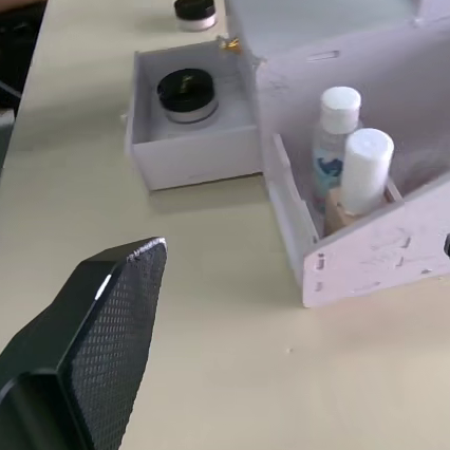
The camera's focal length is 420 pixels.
The breadth of the black compact near (x=186, y=92) is about 5 centimetres.
